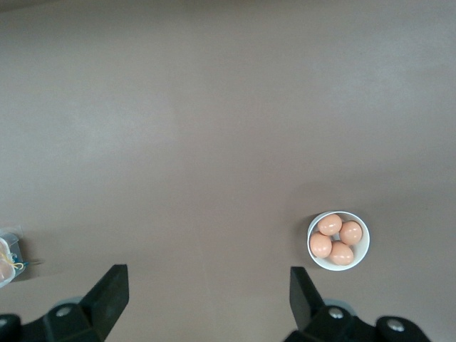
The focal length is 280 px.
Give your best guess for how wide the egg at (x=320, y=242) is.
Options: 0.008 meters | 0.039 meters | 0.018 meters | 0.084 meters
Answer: 0.039 meters
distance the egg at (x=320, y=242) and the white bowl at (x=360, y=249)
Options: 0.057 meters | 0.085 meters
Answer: 0.085 meters
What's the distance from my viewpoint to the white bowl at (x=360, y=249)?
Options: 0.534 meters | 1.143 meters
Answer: 0.534 meters
